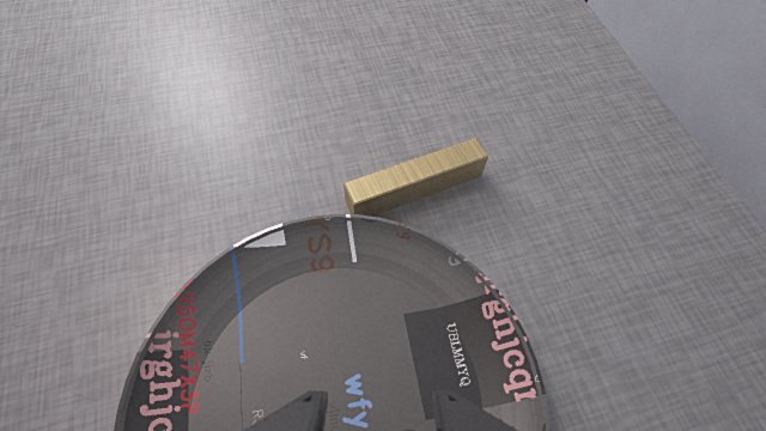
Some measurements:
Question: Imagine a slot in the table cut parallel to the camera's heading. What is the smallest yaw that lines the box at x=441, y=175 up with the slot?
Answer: 64 degrees

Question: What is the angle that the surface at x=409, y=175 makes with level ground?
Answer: 1 degree

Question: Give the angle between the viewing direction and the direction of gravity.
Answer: 29 degrees

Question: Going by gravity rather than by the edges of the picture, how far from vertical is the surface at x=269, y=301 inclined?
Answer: 90 degrees

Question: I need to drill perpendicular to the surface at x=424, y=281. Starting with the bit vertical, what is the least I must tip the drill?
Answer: 22 degrees

